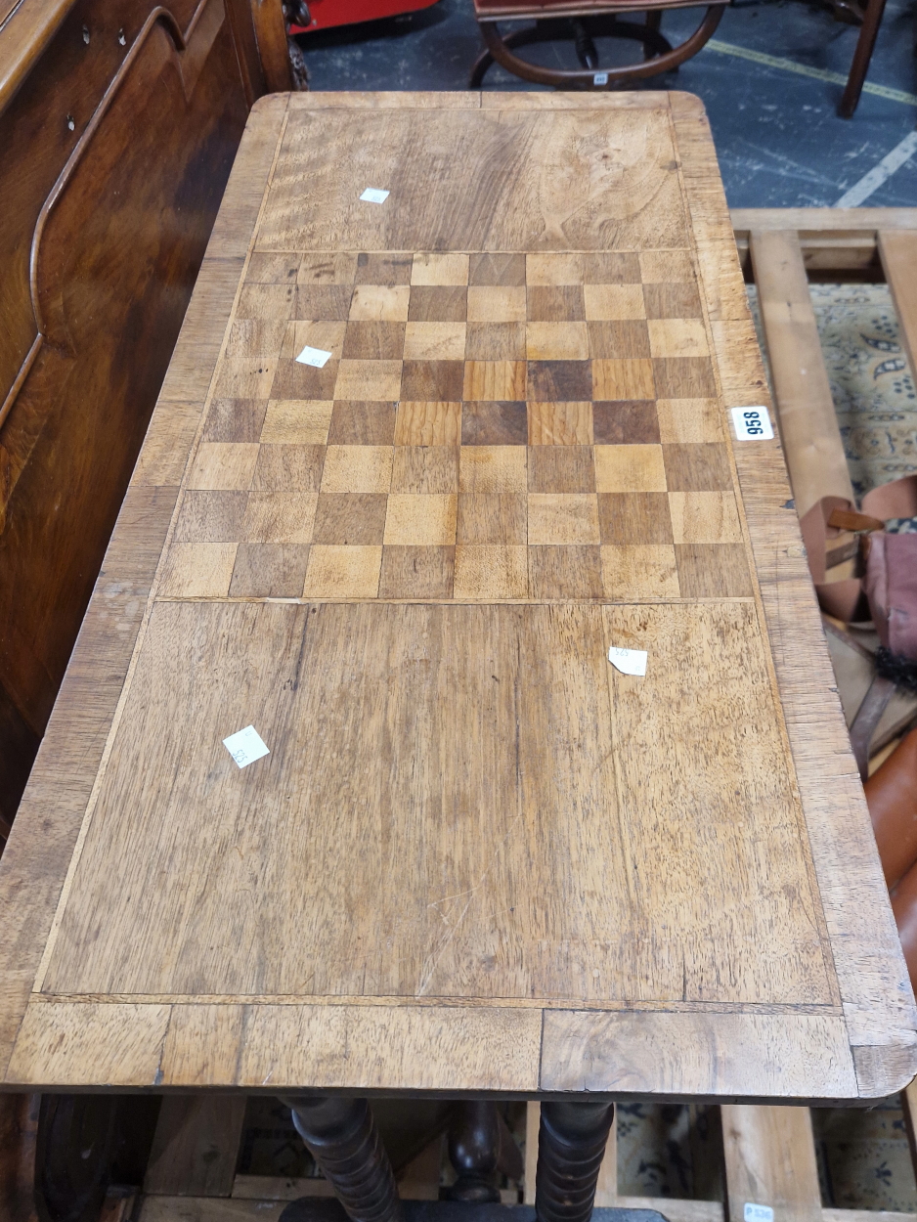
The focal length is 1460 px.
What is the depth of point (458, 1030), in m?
0.727
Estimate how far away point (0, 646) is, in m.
0.967
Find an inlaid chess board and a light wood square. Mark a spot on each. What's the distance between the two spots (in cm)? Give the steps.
Inlaid chess board: pixel (463, 436), depth ≈ 97.1 cm
Light wood square: pixel (639, 572), depth ≈ 88.9 cm
Difference in the image plane ≈ 14.1 cm
Depth difference = 97.1 − 88.9 = 8.2 cm
Total distance = √(difference in the image plane² + depth difference²) = √(14.1² + 8.2²) = 16.3 cm
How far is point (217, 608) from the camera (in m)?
0.884
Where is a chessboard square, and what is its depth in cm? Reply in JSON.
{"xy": [269, 570], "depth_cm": 90.1}
